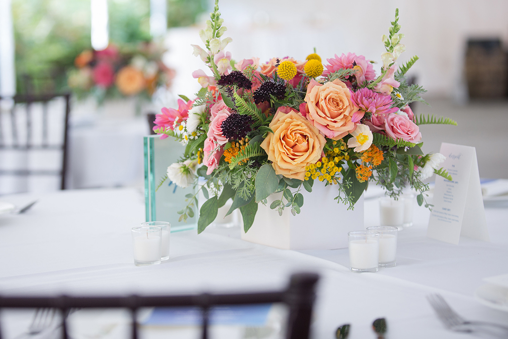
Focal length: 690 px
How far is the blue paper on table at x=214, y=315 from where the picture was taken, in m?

That's 0.832 meters.

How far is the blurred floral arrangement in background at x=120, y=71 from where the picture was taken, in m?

That's 3.029 meters.

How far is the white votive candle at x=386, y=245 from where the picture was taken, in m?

That's 1.083 meters.

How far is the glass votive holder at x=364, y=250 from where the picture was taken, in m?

That's 1.054 meters.

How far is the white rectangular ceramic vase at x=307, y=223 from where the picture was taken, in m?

That's 1.170 meters.

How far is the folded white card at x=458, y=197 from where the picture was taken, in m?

That's 1.233 meters.

